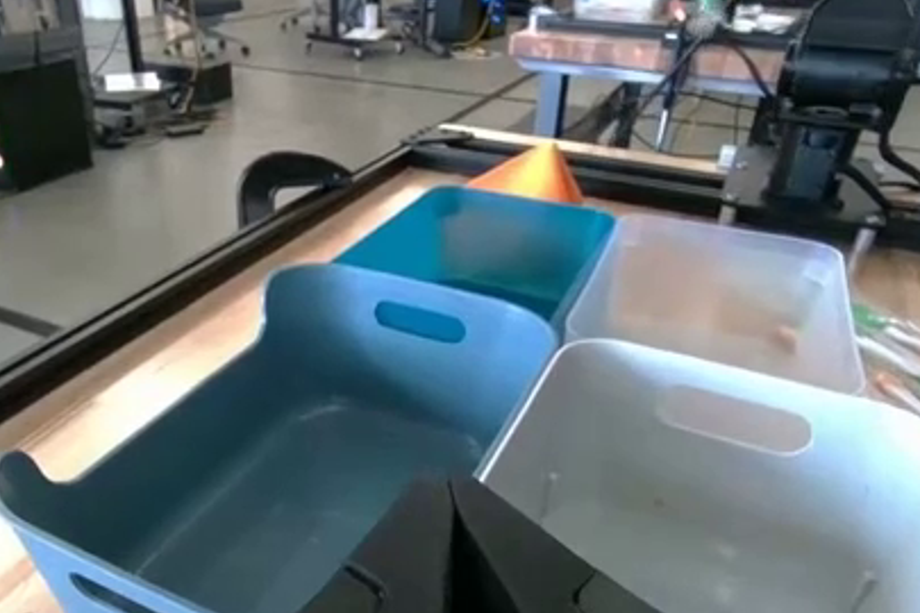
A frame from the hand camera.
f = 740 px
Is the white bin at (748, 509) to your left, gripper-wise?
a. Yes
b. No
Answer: b.
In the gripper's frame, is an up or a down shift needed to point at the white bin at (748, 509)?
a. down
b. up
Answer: a.
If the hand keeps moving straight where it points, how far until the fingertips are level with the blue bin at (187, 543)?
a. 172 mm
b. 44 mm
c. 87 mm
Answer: a.
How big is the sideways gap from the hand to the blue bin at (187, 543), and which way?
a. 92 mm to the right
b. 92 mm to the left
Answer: b.
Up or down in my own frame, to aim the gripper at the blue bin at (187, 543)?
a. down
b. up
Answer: a.
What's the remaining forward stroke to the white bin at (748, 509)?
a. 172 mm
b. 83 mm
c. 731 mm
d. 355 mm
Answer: a.
